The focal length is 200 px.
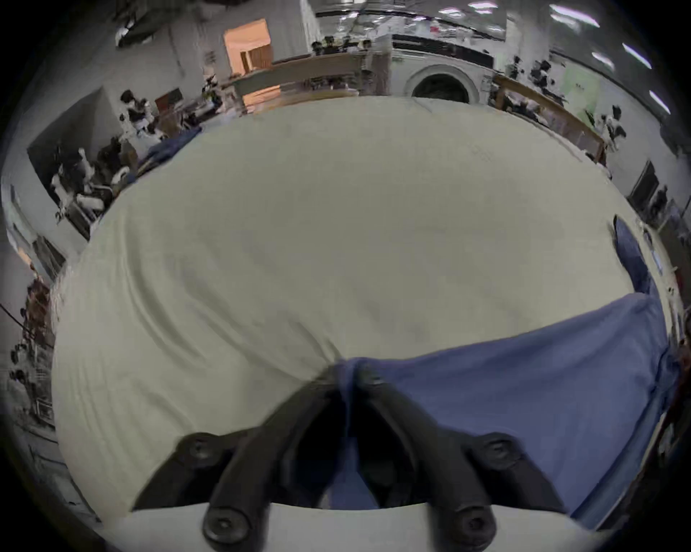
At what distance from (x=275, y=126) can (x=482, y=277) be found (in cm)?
45.0

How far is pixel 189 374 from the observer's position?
0.346ft

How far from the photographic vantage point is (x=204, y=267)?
0.151 meters

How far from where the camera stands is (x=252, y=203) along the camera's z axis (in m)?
0.189

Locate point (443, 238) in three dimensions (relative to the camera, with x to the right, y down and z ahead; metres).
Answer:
(0.077, -0.030, 0.148)

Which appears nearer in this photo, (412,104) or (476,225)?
(476,225)

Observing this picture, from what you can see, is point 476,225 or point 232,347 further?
point 476,225

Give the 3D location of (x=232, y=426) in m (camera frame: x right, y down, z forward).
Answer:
(-0.068, 0.091, 0.089)

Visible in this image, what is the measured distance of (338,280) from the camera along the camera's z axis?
13.6 cm

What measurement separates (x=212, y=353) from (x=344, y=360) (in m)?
0.090

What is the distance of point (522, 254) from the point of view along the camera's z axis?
5.28 inches

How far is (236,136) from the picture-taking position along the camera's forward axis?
1.135 feet

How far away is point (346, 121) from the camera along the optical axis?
30.8 cm

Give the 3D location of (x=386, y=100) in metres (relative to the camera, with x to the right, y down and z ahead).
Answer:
(0.112, -0.480, 0.416)

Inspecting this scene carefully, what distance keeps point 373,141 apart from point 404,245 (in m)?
0.195

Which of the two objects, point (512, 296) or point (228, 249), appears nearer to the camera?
point (512, 296)

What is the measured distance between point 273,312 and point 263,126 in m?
0.444

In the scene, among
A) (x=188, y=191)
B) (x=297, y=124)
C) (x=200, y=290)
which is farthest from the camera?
(x=297, y=124)

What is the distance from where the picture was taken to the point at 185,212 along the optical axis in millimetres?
200

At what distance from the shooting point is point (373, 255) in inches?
5.66

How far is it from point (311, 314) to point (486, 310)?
11.5 centimetres

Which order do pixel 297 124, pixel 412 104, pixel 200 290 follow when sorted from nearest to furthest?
pixel 200 290 < pixel 297 124 < pixel 412 104

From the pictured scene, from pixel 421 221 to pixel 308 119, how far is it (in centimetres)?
35.8
